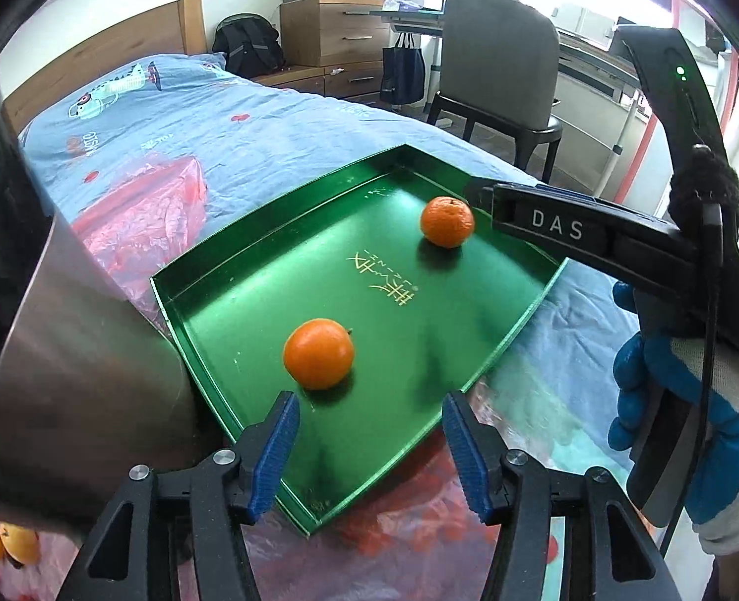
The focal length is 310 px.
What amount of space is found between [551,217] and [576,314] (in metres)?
0.177

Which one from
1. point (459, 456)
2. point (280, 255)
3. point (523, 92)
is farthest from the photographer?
point (523, 92)

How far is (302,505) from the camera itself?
140 millimetres

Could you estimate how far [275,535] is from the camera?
0.123 meters

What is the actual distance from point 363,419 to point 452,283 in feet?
0.418

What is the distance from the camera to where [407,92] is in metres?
1.330

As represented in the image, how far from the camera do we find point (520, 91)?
696 mm

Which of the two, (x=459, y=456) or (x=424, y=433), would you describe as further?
(x=424, y=433)

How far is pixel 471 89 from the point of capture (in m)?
0.806

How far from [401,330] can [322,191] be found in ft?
0.538

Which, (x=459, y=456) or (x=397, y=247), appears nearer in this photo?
(x=459, y=456)

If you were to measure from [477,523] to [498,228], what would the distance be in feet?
0.483

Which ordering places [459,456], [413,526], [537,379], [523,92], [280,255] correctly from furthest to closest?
1. [523,92]
2. [280,255]
3. [537,379]
4. [413,526]
5. [459,456]

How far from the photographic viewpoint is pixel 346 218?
0.282 meters

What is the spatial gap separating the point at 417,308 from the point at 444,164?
17.6cm

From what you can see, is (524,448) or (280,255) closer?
(524,448)

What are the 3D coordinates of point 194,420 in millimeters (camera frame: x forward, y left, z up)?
(142, 100, -67)

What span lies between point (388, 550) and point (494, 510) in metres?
0.092

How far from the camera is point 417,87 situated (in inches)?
52.98

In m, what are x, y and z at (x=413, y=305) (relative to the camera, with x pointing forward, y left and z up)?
(0.224, -0.033, -0.004)

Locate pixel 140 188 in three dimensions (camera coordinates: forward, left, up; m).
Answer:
(0.326, 0.329, 0.167)

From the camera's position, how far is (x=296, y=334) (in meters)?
0.169

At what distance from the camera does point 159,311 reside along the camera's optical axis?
20.6 cm
